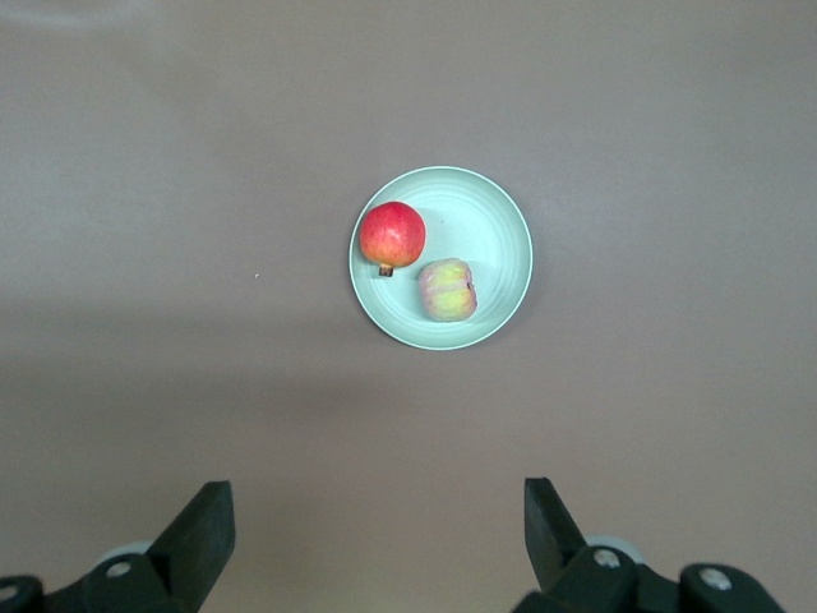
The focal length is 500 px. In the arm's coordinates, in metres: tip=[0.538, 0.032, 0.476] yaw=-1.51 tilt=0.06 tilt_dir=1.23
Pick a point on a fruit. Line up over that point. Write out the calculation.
Fruit: at (392, 229)
Going straight down, the gripper lands at: (420, 321)
Error right in the image: about -0.028 m
Error up in the image: about 0.113 m
Image right, in the arm's axes = (cos(yaw), sin(yaw)) = (cos(-1.51), sin(-1.51)) = (0.061, -0.998)
Image up, in the arm's axes = (-sin(yaw), cos(yaw)) = (0.998, 0.061)
Move = error right * image right + error up * image up = -0.028 * (0.061, -0.998) + 0.113 * (0.998, 0.061) = (0.111, 0.035) m
Goal = tip + move = (0.538, 0.032) + (0.111, 0.035) = (0.649, 0.067) m
Distance to move = sqrt(0.111^2 + 0.035^2) = 0.116 m
Lined up before moving (within 0.02 m)? 0.116 >= 0.02, so no
